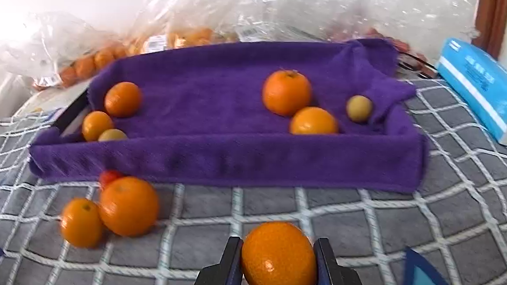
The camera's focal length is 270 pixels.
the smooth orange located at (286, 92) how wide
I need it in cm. 4.3 cm.
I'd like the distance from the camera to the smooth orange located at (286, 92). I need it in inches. 8.6 in.
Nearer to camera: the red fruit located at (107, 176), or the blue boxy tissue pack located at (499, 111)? The red fruit.
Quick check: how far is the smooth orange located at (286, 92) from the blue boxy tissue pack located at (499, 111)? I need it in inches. 8.7 in.
